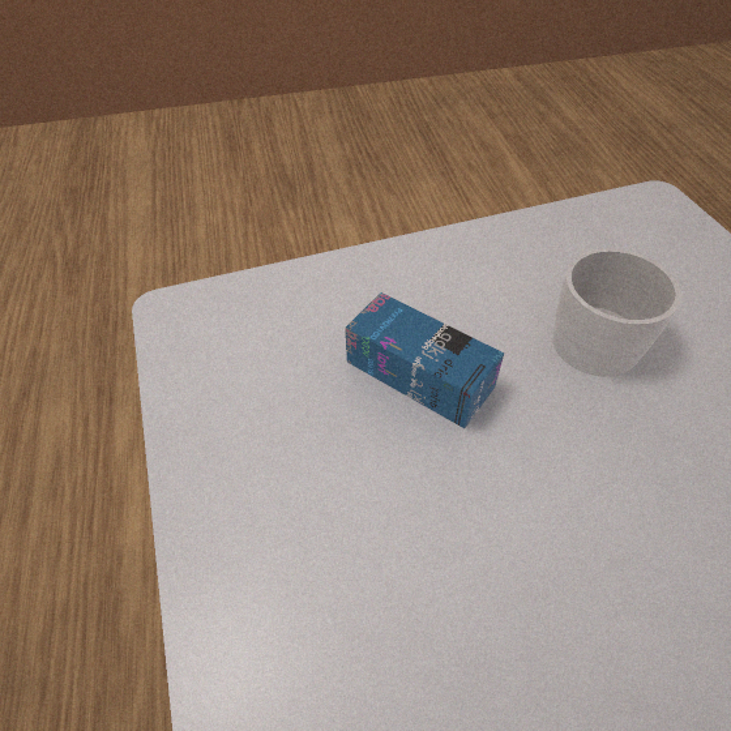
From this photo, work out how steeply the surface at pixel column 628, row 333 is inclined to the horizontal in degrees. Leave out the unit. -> 88
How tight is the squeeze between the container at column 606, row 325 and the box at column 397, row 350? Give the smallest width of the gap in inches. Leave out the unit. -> 1.5
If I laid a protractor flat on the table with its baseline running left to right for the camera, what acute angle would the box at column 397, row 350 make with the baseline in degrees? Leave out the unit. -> 36
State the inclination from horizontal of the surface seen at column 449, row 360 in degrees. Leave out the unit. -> 0
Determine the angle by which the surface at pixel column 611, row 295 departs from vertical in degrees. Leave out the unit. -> 6
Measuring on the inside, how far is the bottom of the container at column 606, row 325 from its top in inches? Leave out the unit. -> 1.4
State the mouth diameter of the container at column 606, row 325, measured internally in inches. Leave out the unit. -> 1.8
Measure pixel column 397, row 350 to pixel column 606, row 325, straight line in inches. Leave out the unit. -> 3.6
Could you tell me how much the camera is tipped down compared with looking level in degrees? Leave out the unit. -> 51
